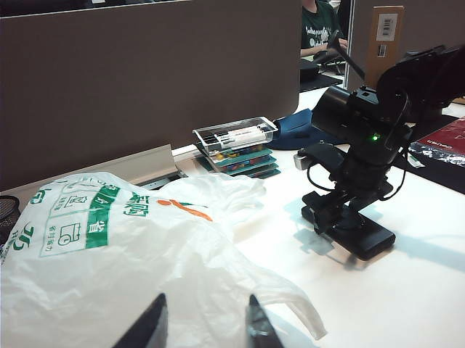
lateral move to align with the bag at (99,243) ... 132 millimetres to the left
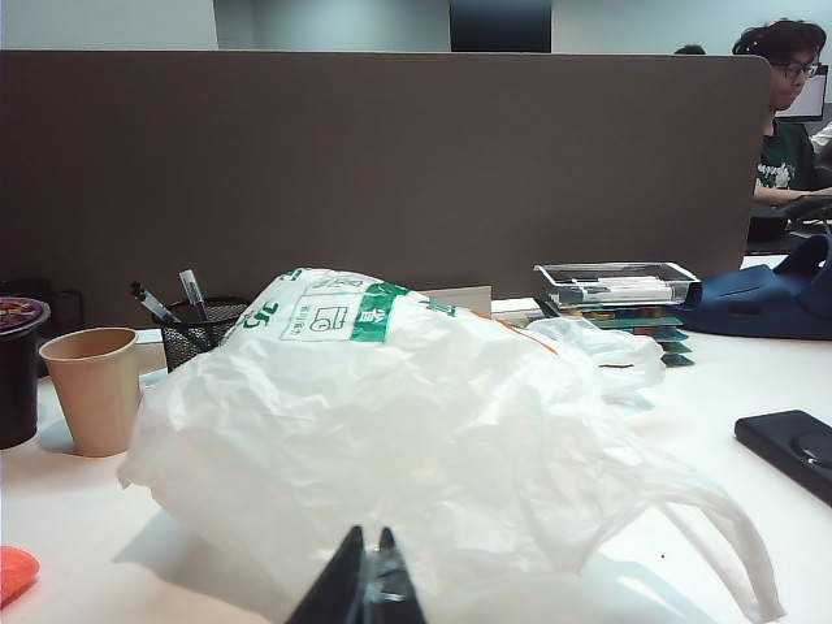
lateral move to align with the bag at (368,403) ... 25 millimetres to the left
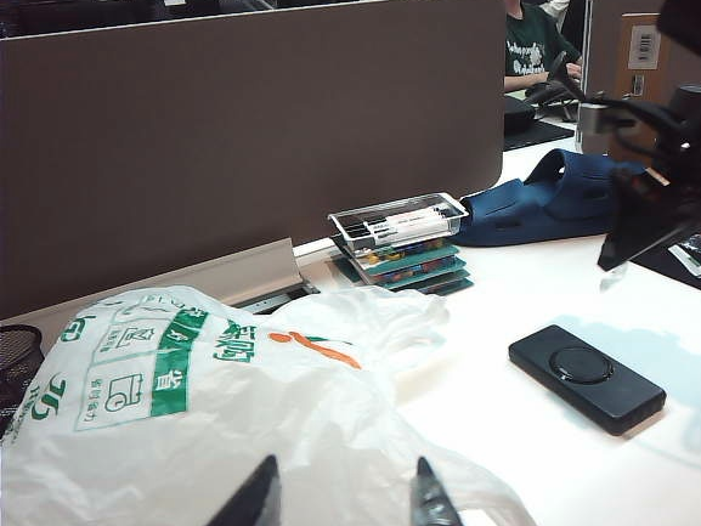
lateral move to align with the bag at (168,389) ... 135 millimetres to the left
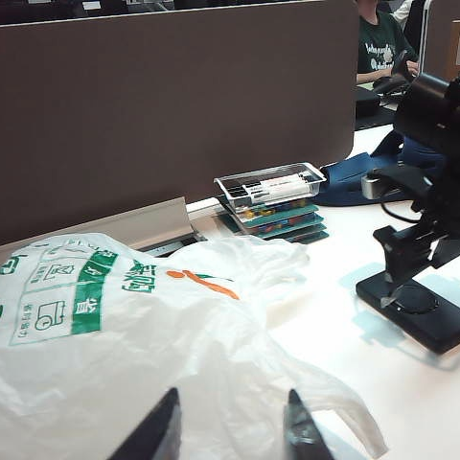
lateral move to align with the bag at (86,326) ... 135 millimetres to the left
